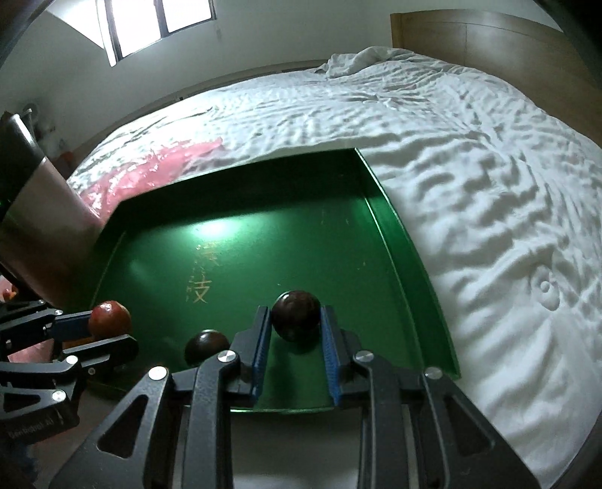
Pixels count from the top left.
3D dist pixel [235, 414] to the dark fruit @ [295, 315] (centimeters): 6.9
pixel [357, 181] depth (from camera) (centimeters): 22.3
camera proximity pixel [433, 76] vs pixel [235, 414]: pixel [235, 414]
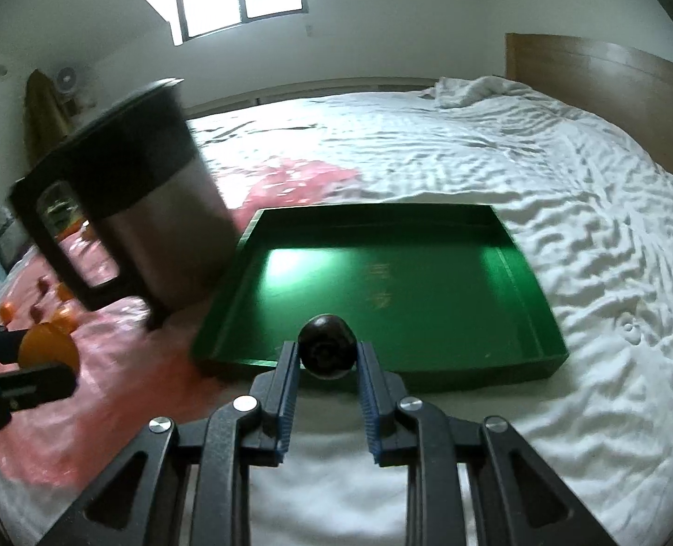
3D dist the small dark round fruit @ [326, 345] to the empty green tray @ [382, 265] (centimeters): 20.0
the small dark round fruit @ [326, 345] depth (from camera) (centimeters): 11.4
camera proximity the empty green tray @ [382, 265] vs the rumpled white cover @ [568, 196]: empty green tray
